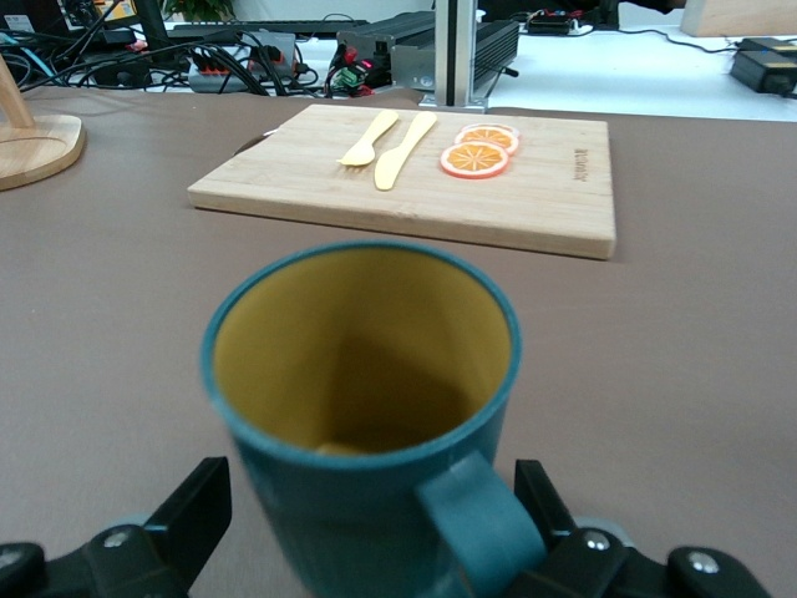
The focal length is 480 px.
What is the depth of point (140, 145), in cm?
52.8
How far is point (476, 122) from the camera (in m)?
0.490
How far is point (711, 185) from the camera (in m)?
0.400
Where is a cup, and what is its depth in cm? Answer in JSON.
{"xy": [361, 361], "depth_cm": 18.5}
